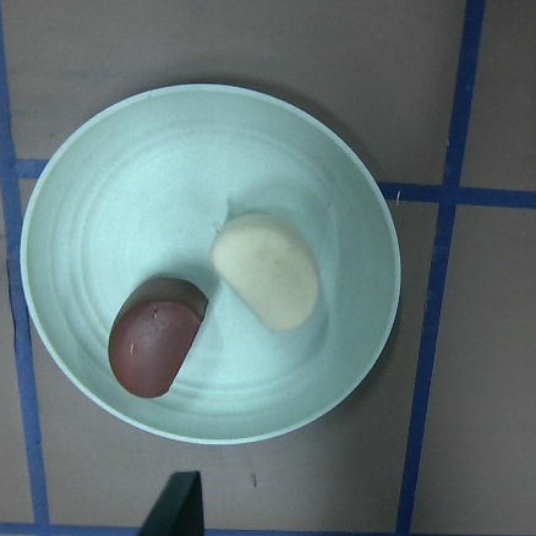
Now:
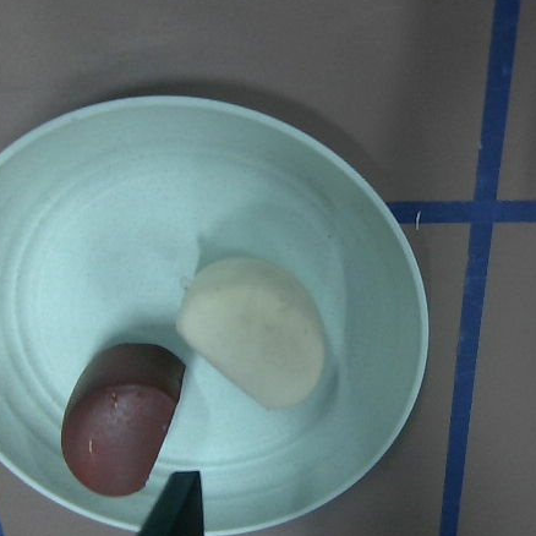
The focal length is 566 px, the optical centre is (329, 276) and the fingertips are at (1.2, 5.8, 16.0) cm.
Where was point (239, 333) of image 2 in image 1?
[255, 265]
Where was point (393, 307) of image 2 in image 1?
[374, 264]
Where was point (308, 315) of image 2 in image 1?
[309, 258]
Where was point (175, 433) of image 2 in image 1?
[193, 359]
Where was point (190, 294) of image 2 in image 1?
[220, 233]
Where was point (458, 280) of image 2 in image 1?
[427, 249]
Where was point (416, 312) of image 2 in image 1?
[392, 267]
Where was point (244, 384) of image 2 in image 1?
[255, 308]
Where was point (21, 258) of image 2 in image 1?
[91, 203]
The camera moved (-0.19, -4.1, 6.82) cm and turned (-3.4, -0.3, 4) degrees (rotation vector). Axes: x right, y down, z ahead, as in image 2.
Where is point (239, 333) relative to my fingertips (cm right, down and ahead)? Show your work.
Same point in image 1: (255, 265)
Lens distortion: small
Corrected for the turn = (255, 265) rotated by (3.4, 0.3, -4) degrees = (256, 236)
Disparity in y = 236 - 333 = -97 px
Pixels from centre = 236 - 276 = -40 px
Depth = (focal length × move down - pixels from centre × move ahead) / disparity = (566 × (-4.1) - (-40) × 6.82) / (-97) = (-2320.6 - (-272.8)) / (-97) = -2047.8 / (-97) = 21.1 cm
Right of the camera = (x - centre x) × depth / focal length = (239 - 329) × 21.1 / 566 = -3.4 cm
Down from the camera = (y - centre y) × depth / focal length = (333 - 276) × 21.1 / 566 = 2.1 cm
From the fingertips = (right, down, depth) - fingertips = (-3.4, 2.1, 21.1) - (1.2, 5.8, 16.0) = (-4.6, -3.7, 5.1) cm
Would closing now pinch that exact spot? no
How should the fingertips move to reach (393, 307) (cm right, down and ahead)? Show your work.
Same point in image 1: (374, 264)
Lens distortion: small
Corrected for the turn = (374, 264) rotated by (3.4, 0.3, -4) degrees = (375, 227)
Disparity in y = 227 - 307 = -80 px
Pixels from centre = 227 - 276 = -49 px
Depth = (focal length × move down - pixels from centre × move ahead) / disparity = (566 × (-4.1) - (-49) × 6.82) / (-80) = (-2320.6 - (-334.18)) / (-80) = -1986.42 / (-80) = 24.8 cm
Right of the camera = (x - centre x) × depth / focal length = (393 - 329) × 24.8 / 566 = 2.8 cm
Down from the camera = (y - centre y) × depth / focal length = (307 - 276) × 24.8 / 566 = 1.4 cm
From the fingertips = (right, down, depth) - fingertips = (2.8, 1.4, 24.8) - (1.2, 5.8, 16.0) = (1.6, -4.4, 8.8) cm
Would closing now pinch that exact spot? no
